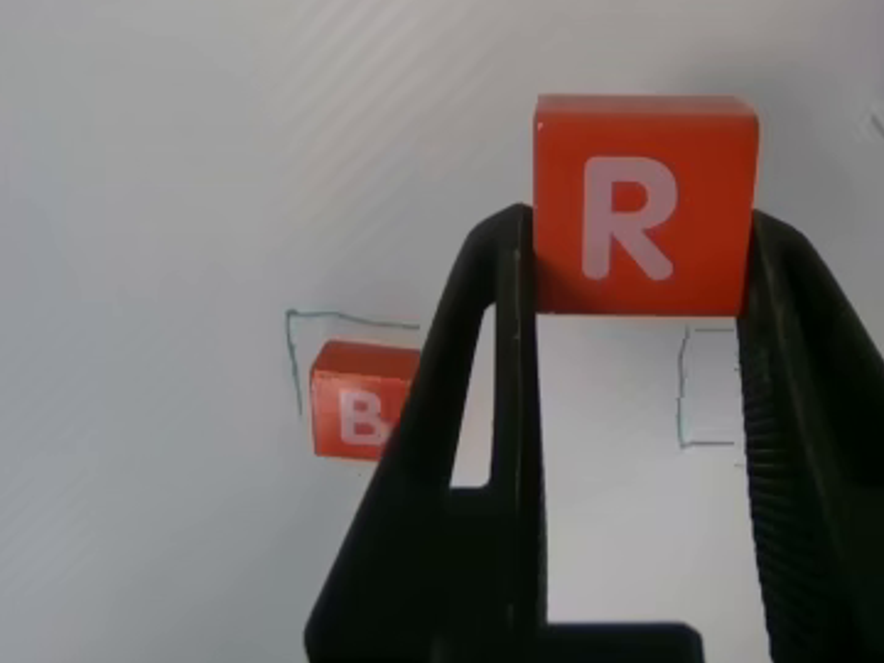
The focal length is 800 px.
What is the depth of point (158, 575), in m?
0.263
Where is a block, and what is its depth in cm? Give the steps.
Pixel: (644, 158)
Edge pixels: (536, 202), (750, 207)
Span in the image = √((750 - 536)² + (207 - 202)²) = 214 px
True span ≈ 2.8 cm
Depth = focal length · true span / span in the image = 800 · 2.8 / 214 = 10.5 cm
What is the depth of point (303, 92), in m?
0.191
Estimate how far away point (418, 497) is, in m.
0.078
